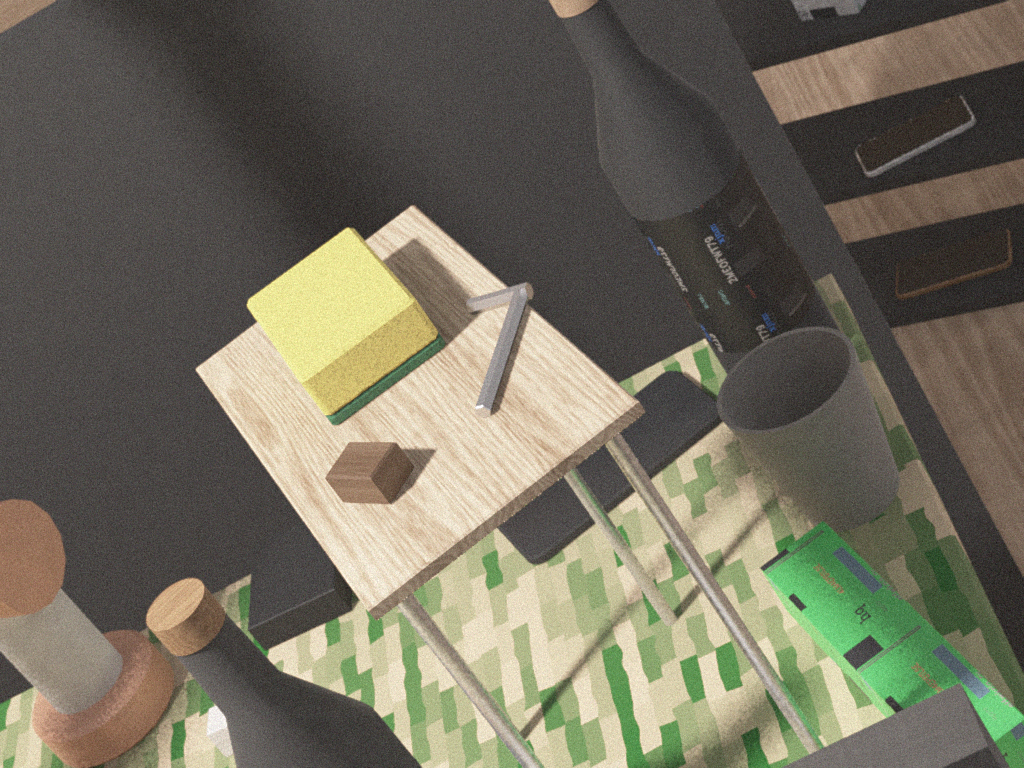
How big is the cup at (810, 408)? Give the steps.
Real span ≈ 11.5 cm
Edge pixels: (757, 347), (891, 501)
Span in the image = √((891 - 757)² + (501 - 347)²) = 204 px
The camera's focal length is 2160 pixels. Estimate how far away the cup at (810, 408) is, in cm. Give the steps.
Depth = focal length × real span / span in the image = 2160 × 11.5 / 204 = 121.8 cm
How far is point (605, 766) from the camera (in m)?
1.184
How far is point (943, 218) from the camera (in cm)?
285.8
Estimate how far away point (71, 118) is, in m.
1.652
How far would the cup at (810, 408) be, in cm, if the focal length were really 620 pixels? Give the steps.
Depth = focal length × real span / span in the image = 620 × 11.5 / 204 = 35.0 cm
